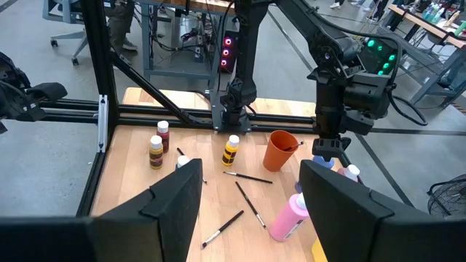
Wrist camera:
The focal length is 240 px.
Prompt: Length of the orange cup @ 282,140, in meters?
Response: 0.121 m

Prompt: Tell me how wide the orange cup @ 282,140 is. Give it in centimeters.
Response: 6.5 cm

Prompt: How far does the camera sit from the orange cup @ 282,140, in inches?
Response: 26.9 in

